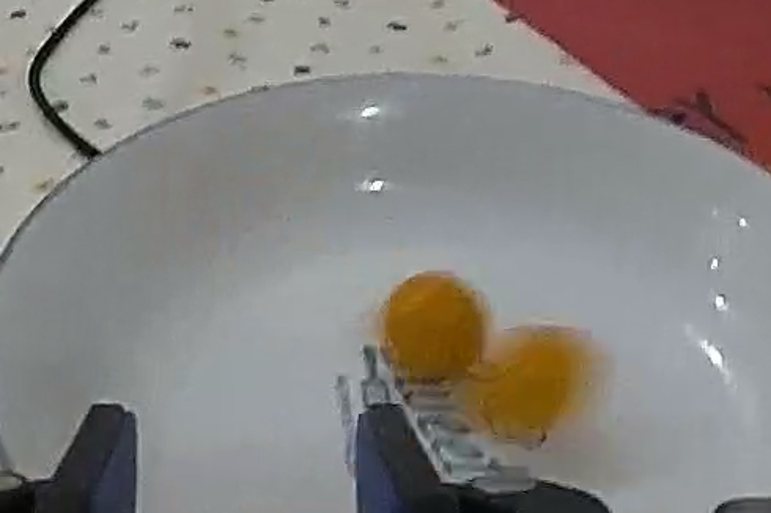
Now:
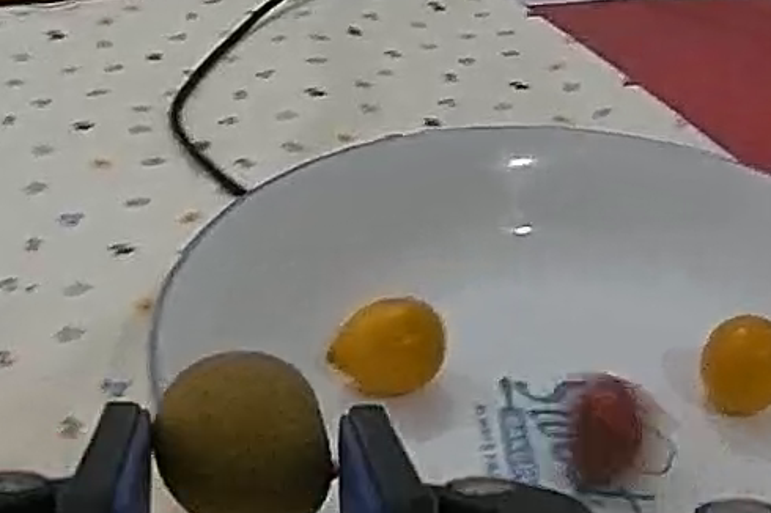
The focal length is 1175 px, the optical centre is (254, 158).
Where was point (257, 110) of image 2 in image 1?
[119, 66]
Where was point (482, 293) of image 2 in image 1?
[347, 255]
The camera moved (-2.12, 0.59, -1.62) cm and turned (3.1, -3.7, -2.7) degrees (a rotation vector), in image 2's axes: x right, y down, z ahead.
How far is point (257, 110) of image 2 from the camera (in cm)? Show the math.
Same point in image 1: (119, 66)
Lens distortion: small
Corrected for the turn = (119, 66) rotated by (-3.1, 3.7, 2.7) degrees = (199, 126)
Disparity in x = 199 - 257 = -58 px
Pixels from centre = 199 - 254 = -55 px
Depth = (focal length · move right - pixels from centre · move ahead) / disparity = (1175 · (-2.12) - (-55) · (-1.62)) / (-58) = (-2491 - 89.1) / (-58) = -2580.1 / (-58) = 44.5 cm
